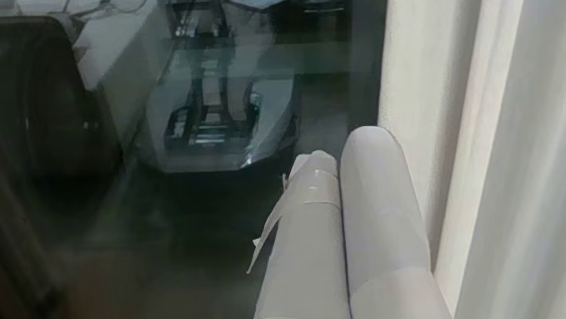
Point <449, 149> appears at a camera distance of 65.6 cm.
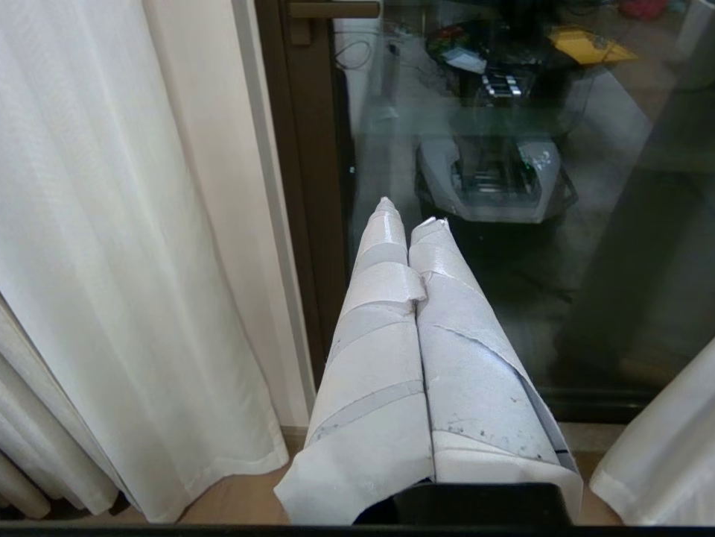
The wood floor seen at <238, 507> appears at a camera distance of 115.2 cm.
